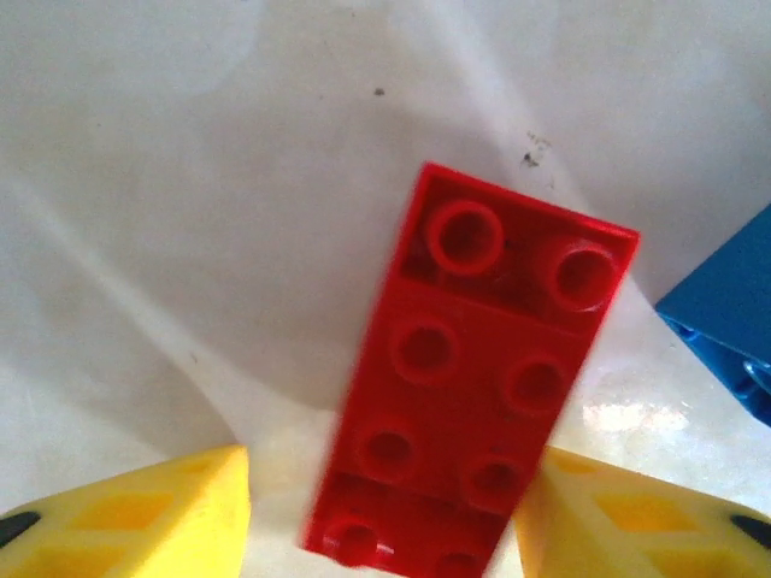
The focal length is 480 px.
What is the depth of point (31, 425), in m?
0.09
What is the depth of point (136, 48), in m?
0.08
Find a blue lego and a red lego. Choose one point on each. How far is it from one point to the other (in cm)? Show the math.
Blue lego: pixel (718, 307), depth ~ 7.4 cm
Red lego: pixel (501, 282), depth ~ 6.5 cm
Difference across the image ~ 3.7 cm
Depth difference = 7.4 - 6.5 = 0.9 cm
Distance = sqrt(difference across the image**2 + depth difference**2) = sqrt(3.7**2 + 0.9**2) = 3.8 cm
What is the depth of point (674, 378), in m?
0.09
